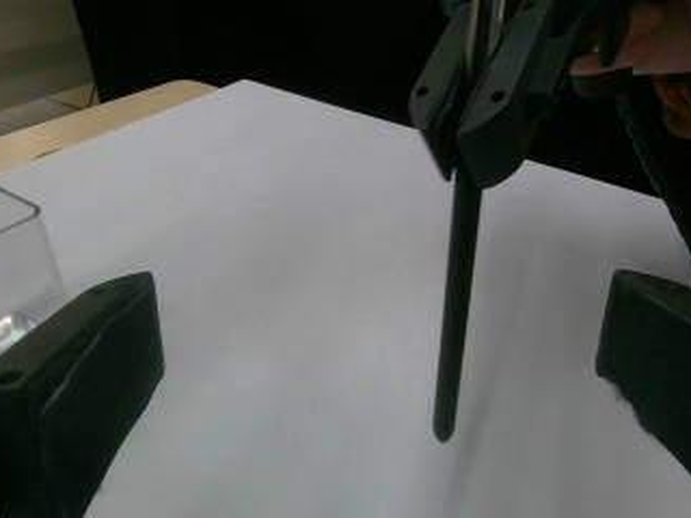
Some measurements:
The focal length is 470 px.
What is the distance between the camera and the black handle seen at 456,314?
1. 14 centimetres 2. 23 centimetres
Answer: 1. 14 centimetres
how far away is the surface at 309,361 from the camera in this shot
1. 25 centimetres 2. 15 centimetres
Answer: 1. 25 centimetres
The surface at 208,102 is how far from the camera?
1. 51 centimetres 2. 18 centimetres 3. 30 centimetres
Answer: 1. 51 centimetres
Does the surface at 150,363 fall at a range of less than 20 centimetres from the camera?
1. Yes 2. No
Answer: 1. Yes
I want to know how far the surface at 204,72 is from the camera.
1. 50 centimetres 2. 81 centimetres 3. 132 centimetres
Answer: 3. 132 centimetres
